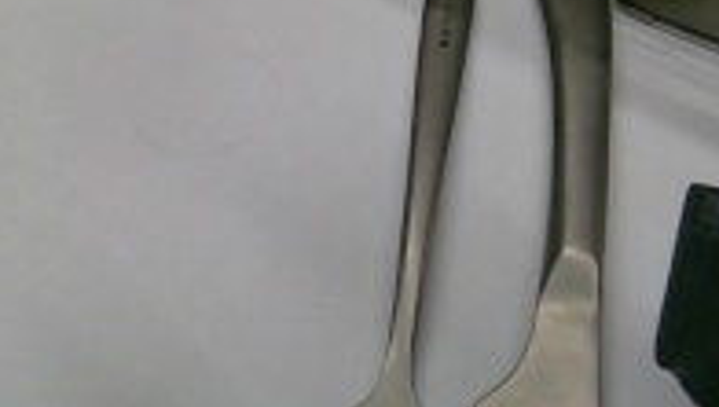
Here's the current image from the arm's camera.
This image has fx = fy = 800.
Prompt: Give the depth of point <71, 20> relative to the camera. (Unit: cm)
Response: 22.4 cm.

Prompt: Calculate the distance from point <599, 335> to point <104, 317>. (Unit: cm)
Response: 9.6 cm.

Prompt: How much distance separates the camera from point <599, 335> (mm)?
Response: 158 mm.

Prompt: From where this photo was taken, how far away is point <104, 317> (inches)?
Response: 6.4 in.

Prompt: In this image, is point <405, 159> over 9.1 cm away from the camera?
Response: Yes.

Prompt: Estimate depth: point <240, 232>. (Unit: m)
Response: 0.175 m.

